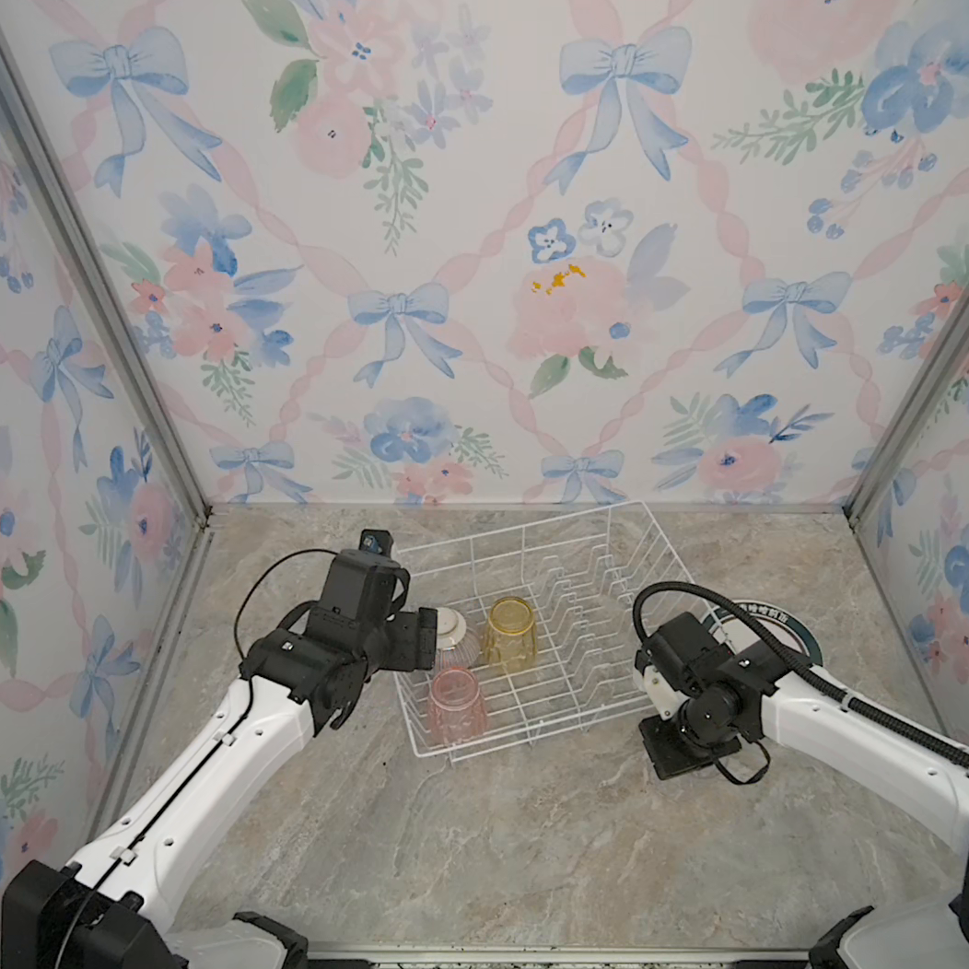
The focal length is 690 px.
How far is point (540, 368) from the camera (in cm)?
105.9
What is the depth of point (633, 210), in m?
0.885
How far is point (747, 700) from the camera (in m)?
0.599
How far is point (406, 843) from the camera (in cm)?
86.2
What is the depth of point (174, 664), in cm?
103.9
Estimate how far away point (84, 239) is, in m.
0.874
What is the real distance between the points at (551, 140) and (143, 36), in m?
0.457
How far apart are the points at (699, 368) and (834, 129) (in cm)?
33.2
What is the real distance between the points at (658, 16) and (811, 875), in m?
0.994
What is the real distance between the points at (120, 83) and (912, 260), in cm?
100.0
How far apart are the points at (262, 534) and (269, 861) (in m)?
0.564
